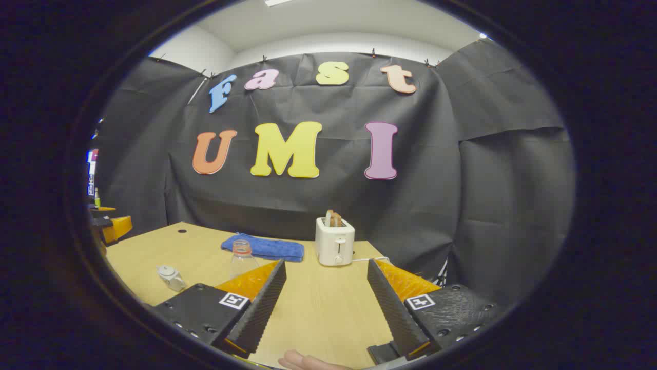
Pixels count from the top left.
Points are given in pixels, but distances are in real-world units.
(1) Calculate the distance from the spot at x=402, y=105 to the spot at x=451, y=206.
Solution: 0.640m
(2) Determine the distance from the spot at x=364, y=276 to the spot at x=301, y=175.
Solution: 0.588m
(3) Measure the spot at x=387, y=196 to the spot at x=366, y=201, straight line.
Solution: 0.111m
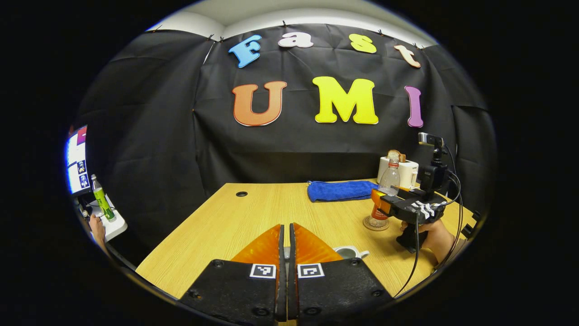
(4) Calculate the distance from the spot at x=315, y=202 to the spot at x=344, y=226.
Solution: 0.177m
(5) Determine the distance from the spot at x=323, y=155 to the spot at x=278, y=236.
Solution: 0.611m
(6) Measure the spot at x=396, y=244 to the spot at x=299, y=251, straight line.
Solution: 0.338m
